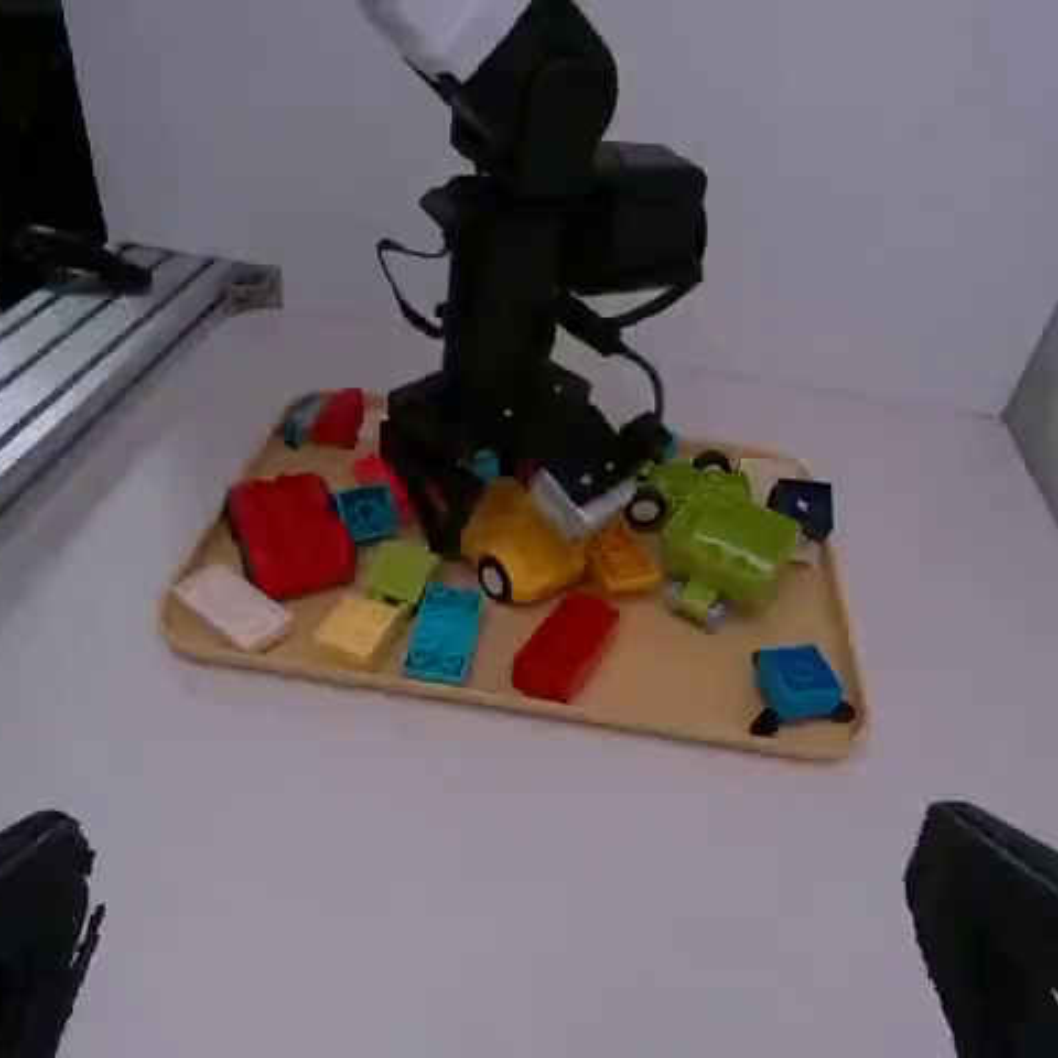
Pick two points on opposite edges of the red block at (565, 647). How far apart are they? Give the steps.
Real span ~ 3.5 cm
Edge pixels: (539, 628), (594, 669)
Span in the image = sqrt((594 - 539)**2 + (669 - 628)**2) = 69 px
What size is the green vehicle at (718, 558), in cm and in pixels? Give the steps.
Real span ~ 6.7 cm
Edge pixels: (663, 531), (772, 585)
Span in the image = sqrt((772 - 663)**2 + (585 - 531)**2) = 122 px
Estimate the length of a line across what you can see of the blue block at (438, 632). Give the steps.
Real span ~ 3.2 cm
Edge pixels: (415, 628), (475, 640)
Span in the image = sqrt((475 - 415)**2 + (640 - 628)**2) = 61 px
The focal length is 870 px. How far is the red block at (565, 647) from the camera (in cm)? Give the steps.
Depth = focal length * real span / span in the image = 870 * 3.5 / 69 = 44.1 cm
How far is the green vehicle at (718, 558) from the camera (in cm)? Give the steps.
Depth = focal length * real span / span in the image = 870 * 6.7 / 122 = 47.8 cm
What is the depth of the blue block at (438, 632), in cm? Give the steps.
Depth = focal length * real span / span in the image = 870 * 3.2 / 61 = 45.6 cm
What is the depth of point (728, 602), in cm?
51.1
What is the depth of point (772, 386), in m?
0.726
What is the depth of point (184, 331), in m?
0.688
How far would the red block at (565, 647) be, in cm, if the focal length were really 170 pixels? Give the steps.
Depth = focal length * real span / span in the image = 170 * 3.5 / 69 = 8.6 cm
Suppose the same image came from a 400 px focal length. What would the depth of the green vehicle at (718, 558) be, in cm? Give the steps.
Depth = focal length * real span / span in the image = 400 * 6.7 / 122 = 22.0 cm
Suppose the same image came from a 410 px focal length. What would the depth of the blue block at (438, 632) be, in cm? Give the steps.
Depth = focal length * real span / span in the image = 410 * 3.2 / 61 = 21.5 cm
